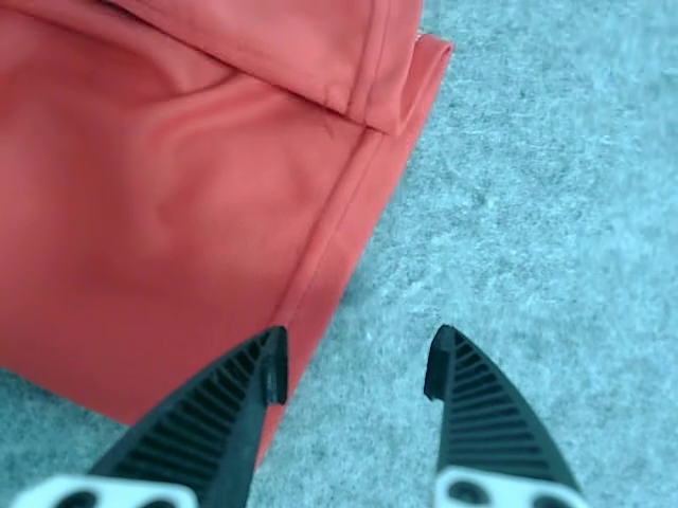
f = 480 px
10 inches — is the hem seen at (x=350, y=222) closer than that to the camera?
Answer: Yep.
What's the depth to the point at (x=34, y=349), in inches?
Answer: 6.2 inches.
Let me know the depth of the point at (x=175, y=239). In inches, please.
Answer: 6.4 inches.
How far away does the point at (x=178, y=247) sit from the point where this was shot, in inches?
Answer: 6.4 inches.
